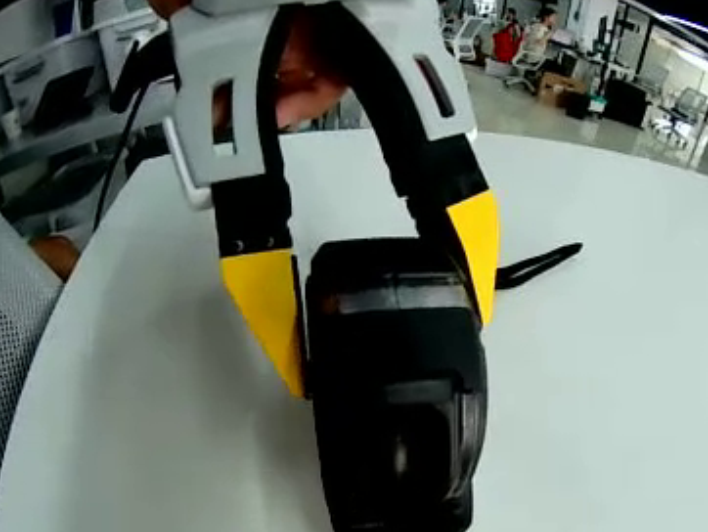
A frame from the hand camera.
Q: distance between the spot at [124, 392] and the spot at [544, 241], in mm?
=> 288
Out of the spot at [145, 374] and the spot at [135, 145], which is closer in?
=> spot at [145, 374]
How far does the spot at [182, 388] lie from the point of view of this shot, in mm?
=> 178
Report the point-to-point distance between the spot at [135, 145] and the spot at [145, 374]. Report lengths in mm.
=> 1563
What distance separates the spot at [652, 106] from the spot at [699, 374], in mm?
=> 5395
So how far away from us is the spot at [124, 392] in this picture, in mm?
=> 175
